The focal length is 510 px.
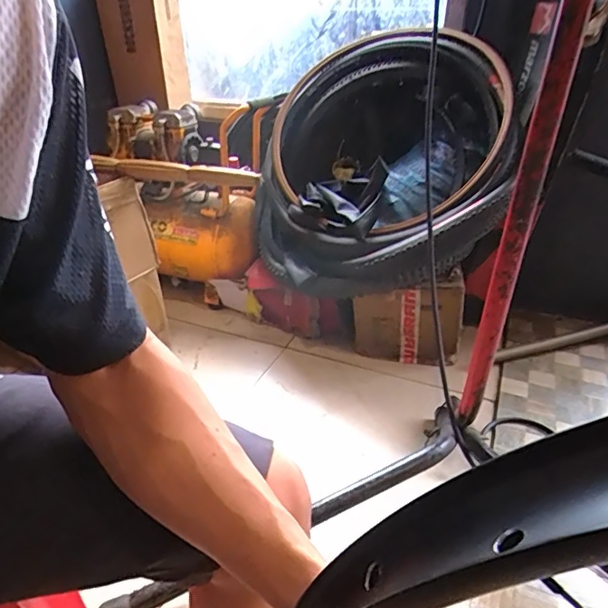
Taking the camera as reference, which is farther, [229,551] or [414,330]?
[414,330]

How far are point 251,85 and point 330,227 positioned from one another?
83.6 centimetres

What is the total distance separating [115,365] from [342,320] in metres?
1.101

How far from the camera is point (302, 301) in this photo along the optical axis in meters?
1.497

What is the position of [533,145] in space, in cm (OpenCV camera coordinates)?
(33.4, -23.1, 74.6)

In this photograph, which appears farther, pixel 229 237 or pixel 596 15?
pixel 229 237

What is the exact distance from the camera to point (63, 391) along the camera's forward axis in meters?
0.374

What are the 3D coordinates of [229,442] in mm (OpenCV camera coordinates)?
(-54, 100, 370)

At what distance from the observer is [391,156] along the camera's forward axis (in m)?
1.443

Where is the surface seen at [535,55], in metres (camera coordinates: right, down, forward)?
(0.567, -0.609, 1.258)

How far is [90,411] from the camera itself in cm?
36.5

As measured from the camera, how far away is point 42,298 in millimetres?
301

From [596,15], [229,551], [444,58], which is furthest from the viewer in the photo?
[444,58]

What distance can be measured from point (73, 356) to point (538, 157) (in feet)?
2.217

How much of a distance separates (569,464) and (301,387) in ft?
4.098

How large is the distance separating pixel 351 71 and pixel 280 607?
4.770 ft

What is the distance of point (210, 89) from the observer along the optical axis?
6.498 feet

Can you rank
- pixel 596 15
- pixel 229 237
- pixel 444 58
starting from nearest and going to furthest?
pixel 596 15 → pixel 444 58 → pixel 229 237

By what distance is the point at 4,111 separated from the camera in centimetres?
25.1

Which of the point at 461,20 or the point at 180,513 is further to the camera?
the point at 461,20

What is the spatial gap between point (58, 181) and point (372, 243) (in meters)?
1.033

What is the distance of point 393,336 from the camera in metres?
1.412

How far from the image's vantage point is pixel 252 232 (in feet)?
5.111
